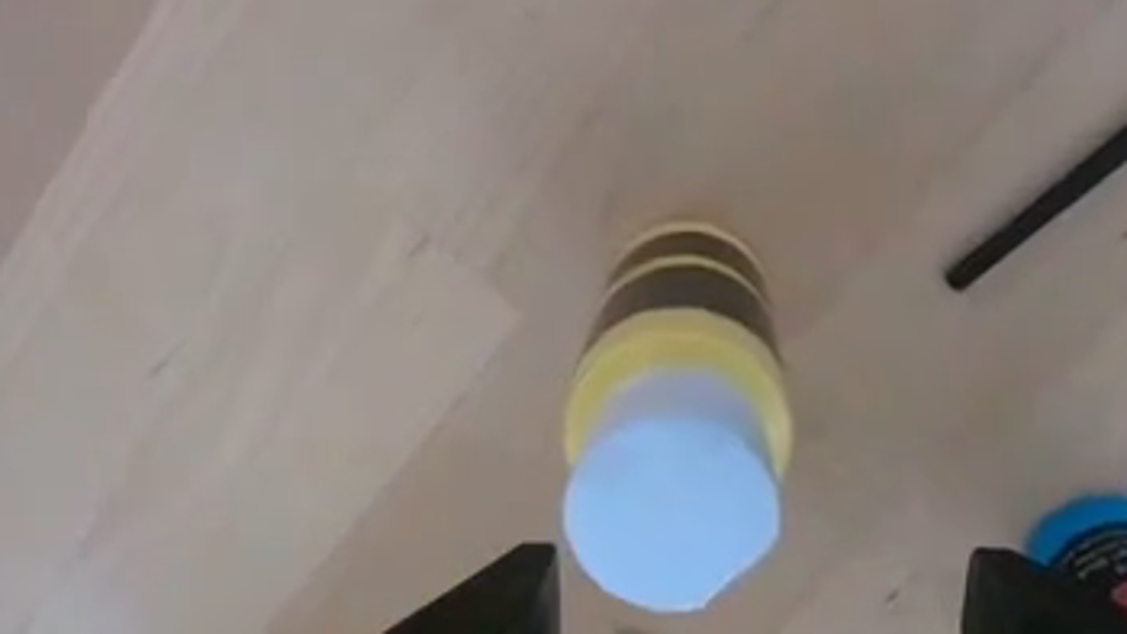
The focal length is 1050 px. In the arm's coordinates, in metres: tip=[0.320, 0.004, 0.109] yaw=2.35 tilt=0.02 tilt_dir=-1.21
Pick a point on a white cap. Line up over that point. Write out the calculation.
White cap: pixel (671, 510)
Where the gripper would land: (750, 515)
Offset right in the image ≈ -0.010 m
Offset up in the image ≈ 0.001 m
Image right, in the arm's axes = (cos(yaw), sin(yaw)) = (cos(2.35), sin(2.35)) = (-0.703, 0.711)
Image up, in the arm's axes = (-sin(yaw), cos(yaw)) = (-0.711, -0.703)
Move = offset right × image right + offset up × image up = -0.010 × (-0.703, 0.711) + 0.001 × (-0.711, -0.703) = (0.006, -0.008) m
New position = tip + move = (0.320, 0.004) + (0.006, -0.008) = (0.326, -0.004) m
Length of the move = √(0.006² + (-0.008)²) = 0.010 m
Lined up before the move (within 0.02 m)? 0.010 < 0.02, so yes
